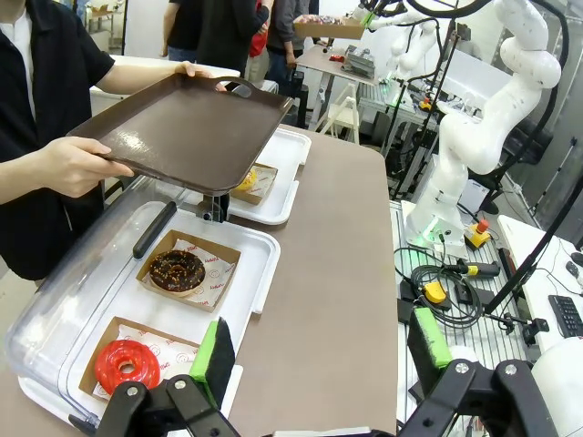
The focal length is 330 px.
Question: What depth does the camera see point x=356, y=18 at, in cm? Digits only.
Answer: 58.8

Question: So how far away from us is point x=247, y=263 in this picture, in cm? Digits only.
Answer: 59.3

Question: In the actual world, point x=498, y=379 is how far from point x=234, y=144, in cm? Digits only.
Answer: 50.9

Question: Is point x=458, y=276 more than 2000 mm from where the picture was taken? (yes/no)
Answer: No

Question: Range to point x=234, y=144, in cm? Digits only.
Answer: 53.3

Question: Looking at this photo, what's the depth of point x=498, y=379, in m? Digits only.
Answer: 0.088

